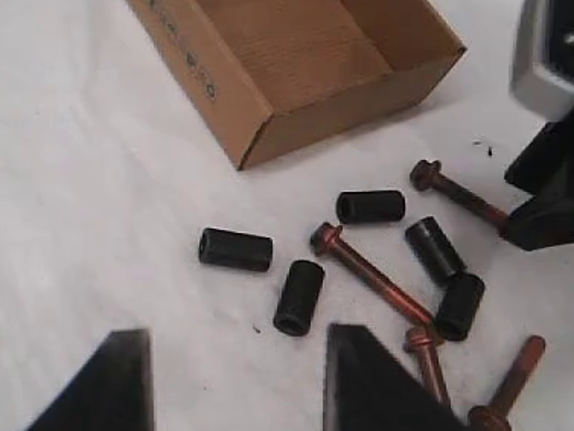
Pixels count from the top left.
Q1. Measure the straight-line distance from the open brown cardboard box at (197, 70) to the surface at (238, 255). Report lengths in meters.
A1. 0.106

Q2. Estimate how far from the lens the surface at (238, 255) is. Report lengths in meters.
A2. 0.364

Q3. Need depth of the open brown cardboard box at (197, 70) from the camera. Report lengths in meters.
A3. 0.398

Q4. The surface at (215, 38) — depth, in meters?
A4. 0.377

